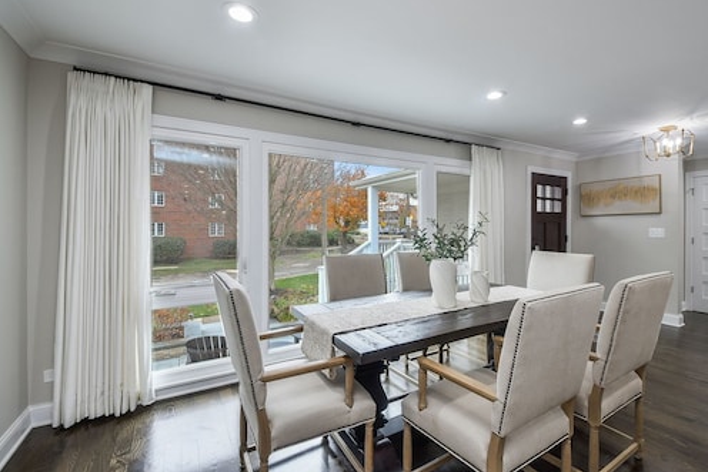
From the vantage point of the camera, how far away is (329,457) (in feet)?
6.83

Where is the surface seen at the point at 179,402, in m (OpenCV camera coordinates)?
(-1.31, 1.27, 2.81)

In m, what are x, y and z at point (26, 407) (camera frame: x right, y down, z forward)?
(-2.10, 1.10, 2.46)

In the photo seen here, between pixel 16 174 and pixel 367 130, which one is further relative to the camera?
pixel 367 130

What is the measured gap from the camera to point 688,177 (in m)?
5.23

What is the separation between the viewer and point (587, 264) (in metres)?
2.83

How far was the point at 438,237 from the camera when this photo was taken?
7.78ft

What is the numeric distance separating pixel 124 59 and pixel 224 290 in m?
2.04

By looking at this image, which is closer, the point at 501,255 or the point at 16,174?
the point at 16,174

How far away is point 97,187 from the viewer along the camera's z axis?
2516 mm

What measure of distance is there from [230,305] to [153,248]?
68.2 inches

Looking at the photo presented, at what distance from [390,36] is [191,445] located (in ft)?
9.15

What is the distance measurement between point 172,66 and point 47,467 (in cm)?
260

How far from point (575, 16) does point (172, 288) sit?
131 inches

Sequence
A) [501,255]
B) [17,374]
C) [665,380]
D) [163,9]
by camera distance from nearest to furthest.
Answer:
[163,9] → [17,374] → [665,380] → [501,255]

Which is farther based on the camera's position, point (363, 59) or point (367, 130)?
point (367, 130)

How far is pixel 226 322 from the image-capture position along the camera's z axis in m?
1.69

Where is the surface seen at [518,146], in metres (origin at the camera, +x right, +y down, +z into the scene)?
(2.35, -1.27, 4.81)

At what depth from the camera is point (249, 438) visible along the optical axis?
88.6 inches

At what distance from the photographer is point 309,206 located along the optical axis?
11.5ft

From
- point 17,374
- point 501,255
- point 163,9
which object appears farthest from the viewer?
point 501,255

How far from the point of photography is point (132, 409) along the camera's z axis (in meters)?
2.62

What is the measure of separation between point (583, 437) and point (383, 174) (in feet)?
9.46
